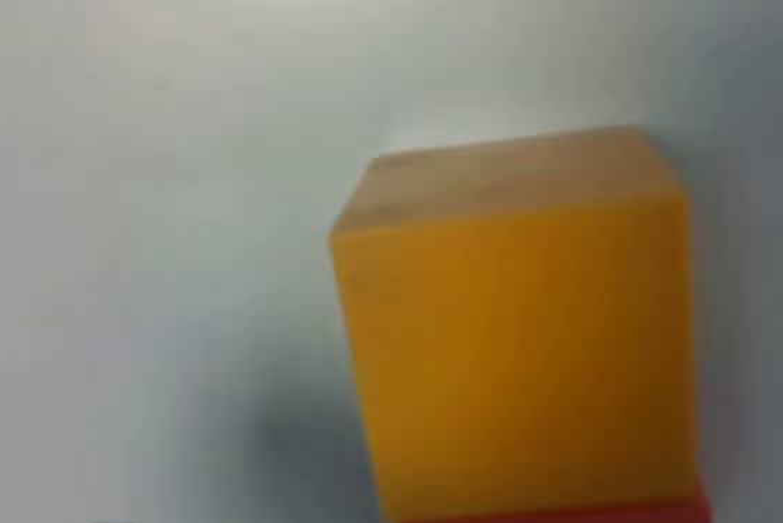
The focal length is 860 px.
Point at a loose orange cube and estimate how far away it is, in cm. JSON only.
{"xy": [517, 354], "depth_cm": 10.6}
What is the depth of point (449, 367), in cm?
10.7
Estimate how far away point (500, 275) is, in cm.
10.2
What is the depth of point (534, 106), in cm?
13.5
